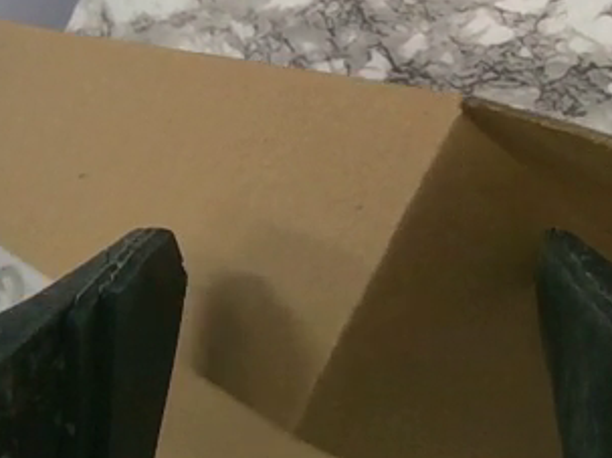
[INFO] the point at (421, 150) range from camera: 0.140 metres
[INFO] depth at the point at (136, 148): 0.197 metres
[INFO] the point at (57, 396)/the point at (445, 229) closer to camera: the point at (57, 396)
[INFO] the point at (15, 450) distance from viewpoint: 0.089 metres
